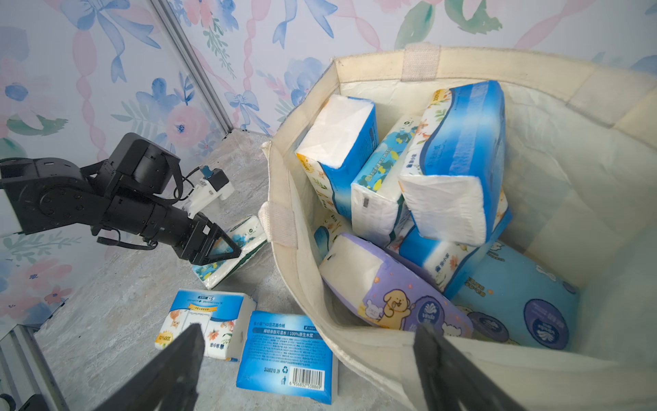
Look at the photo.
Gripper-to-white-and-blue pack located at (x=288, y=364) alignment offset, please.
=> 36 mm to the left and 234 mm down.
How should I move — left/right, up/down — so the gripper aims at the blue-and-white tissue pack located at (x=450, y=177)?
=> Move 110 mm to the right and 23 mm up.
How far are the tips of the gripper jaws from the upended tissue pack located at (x=518, y=303)?
=> About 286 mm straight-line.
Given the gripper's current pointing direction, how far ahead of the fingertips is the blue-and-white tissue pack located at (x=450, y=177)?
=> 116 mm forward.
Given the gripper's current pointing direction, how far ahead of the fingertips is the white-and-blue pack located at (x=288, y=364)?
=> 128 mm.
